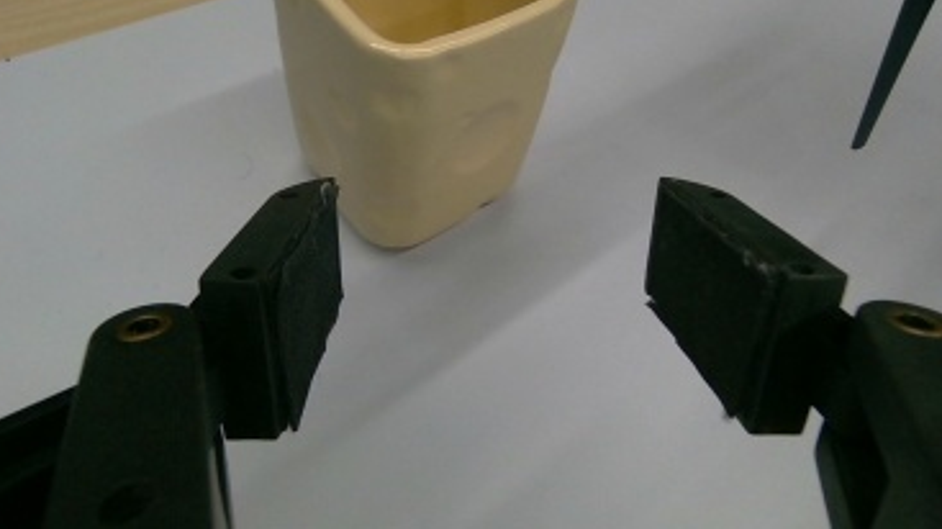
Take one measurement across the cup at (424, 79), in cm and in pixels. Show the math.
True span ~ 9.8 cm
Edges: (286, 79), (548, 79)
Span in the image = 548 - 286 = 262 px
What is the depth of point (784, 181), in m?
0.297
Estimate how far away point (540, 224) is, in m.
0.262
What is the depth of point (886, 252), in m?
0.279
